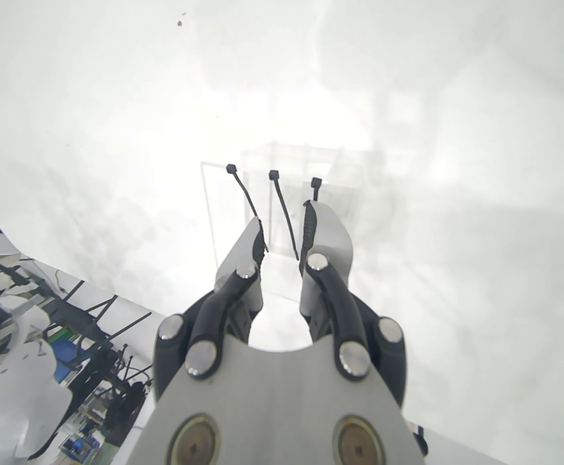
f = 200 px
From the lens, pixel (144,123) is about 6.5 inches away.
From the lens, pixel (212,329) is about 2.5 inches away.
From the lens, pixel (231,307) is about 2.8 inches away.
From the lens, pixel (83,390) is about 95.8 inches away.
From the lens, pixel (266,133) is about 5.4 inches away.
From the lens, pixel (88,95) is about 6.6 inches away.
